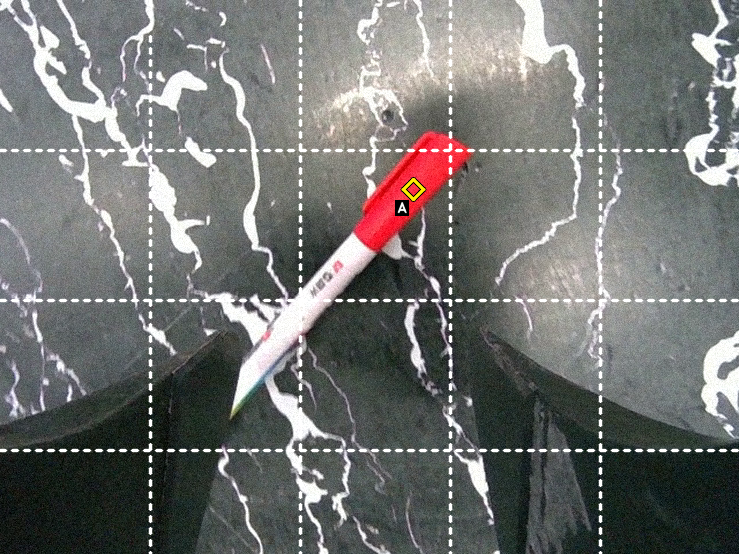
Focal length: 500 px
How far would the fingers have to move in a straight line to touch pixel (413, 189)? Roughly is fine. 2 in
